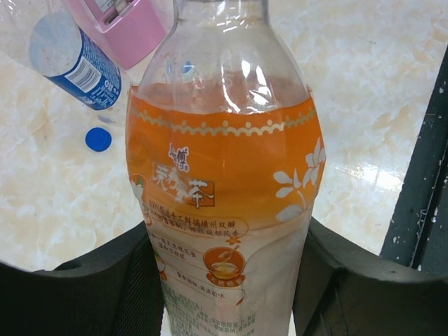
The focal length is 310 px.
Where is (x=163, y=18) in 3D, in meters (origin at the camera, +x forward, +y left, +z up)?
(0.401, 0.080, 0.198)

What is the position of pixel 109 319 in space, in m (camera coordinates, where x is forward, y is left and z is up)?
(0.063, 0.024, -0.031)

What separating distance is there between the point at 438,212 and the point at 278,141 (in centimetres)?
34.2

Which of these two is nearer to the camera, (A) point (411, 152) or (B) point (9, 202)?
(A) point (411, 152)

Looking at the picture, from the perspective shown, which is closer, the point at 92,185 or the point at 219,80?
the point at 219,80

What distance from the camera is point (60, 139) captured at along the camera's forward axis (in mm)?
407

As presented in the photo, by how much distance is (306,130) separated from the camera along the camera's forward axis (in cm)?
7.8

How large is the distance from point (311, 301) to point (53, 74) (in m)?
0.27

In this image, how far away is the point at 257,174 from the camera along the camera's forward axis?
7.3 centimetres

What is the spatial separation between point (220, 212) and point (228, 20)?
49 millimetres

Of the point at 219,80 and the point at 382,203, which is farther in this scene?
the point at 382,203

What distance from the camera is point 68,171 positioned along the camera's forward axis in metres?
0.40

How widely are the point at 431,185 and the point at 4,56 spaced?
601 mm

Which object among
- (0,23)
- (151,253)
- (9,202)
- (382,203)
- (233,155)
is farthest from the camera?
(9,202)

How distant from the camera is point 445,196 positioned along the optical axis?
0.33 metres

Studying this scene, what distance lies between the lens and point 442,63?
37.5cm

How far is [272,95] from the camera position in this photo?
2.93 inches

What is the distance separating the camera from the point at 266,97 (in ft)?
0.24

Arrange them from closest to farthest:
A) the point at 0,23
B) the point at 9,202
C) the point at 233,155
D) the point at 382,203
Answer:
the point at 233,155, the point at 0,23, the point at 382,203, the point at 9,202

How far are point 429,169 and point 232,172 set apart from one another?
36.9cm

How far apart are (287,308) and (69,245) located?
13.42 inches

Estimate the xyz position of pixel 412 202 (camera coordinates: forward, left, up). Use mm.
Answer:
(345, -217, -39)

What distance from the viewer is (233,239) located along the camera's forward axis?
0.261ft
